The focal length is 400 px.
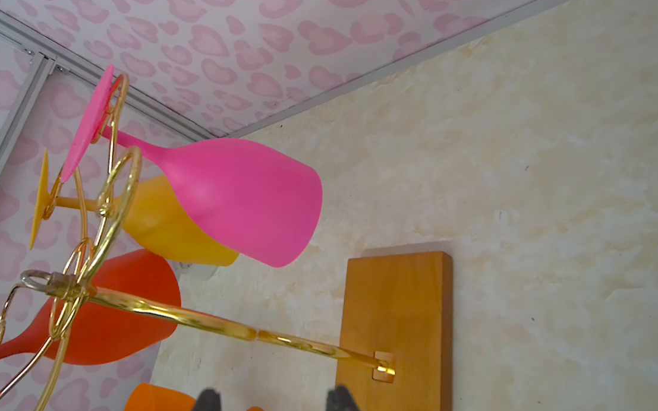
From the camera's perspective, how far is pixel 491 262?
0.401 meters

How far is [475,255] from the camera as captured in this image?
1.357 ft

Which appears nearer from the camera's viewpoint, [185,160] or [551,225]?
[185,160]

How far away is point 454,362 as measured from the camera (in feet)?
1.284

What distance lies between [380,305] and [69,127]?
2.314ft

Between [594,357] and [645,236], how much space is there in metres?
0.092

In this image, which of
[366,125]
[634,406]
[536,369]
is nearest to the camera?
[634,406]

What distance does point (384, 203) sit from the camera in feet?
1.673

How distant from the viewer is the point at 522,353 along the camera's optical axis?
1.180ft

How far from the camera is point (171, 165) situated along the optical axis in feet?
0.845

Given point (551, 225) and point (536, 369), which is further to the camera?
point (551, 225)

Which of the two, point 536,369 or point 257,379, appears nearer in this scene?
point 536,369

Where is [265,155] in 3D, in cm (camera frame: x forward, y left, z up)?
(27.4, 4.5, 3.3)

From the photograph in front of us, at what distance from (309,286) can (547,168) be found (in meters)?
0.303

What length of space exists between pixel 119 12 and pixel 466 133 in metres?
0.569

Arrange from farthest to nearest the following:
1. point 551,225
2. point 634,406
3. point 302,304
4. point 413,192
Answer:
point 302,304 → point 413,192 → point 551,225 → point 634,406

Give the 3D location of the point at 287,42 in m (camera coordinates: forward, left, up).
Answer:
(0.615, 0.067, 0.242)

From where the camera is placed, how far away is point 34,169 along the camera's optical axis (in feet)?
2.296

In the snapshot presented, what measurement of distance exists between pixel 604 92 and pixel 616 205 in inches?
3.94

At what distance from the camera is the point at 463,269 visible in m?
0.415

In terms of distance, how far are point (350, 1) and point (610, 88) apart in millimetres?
301

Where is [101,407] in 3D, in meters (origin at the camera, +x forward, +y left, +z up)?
(0.766, 0.463, -0.382)

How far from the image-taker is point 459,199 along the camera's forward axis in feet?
1.459
